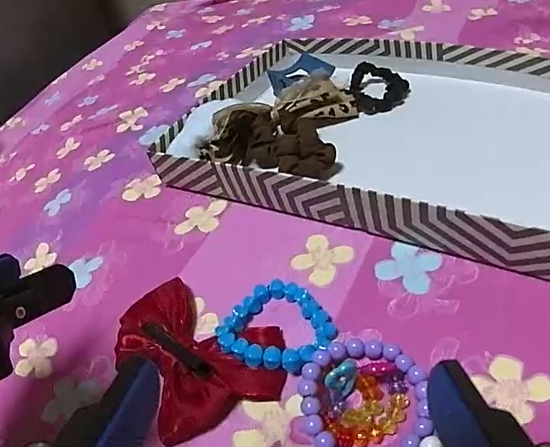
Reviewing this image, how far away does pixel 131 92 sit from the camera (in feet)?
1.962

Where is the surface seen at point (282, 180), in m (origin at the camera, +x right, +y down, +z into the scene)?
(0.005, -0.027, 0.282)

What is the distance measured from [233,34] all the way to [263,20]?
0.218ft

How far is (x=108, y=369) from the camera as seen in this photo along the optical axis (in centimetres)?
25.0

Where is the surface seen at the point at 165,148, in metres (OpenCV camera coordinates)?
(-0.095, -0.065, 0.373)

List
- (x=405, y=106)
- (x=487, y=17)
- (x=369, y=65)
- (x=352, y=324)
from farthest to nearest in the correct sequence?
(x=487, y=17)
(x=369, y=65)
(x=405, y=106)
(x=352, y=324)

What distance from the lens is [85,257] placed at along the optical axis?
1.116 feet

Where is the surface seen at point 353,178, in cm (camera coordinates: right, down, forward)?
(5.7, -3.3, 32.0)

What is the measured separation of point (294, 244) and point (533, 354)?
161 mm

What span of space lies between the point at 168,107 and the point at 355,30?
273 mm

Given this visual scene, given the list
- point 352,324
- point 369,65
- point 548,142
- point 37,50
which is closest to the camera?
point 352,324

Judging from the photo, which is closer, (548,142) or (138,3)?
(548,142)

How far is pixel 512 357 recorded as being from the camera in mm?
189

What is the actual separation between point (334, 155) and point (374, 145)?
4.7 cm

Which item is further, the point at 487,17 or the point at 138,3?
the point at 138,3

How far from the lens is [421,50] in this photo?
395 mm

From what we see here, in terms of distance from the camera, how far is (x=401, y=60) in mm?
414

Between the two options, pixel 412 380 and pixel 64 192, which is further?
pixel 64 192

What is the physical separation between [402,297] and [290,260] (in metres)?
0.077

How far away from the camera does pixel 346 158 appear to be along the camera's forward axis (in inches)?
13.37

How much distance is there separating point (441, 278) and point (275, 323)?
0.098 m

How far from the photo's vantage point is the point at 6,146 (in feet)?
2.049

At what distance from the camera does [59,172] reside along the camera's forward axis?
47.7cm
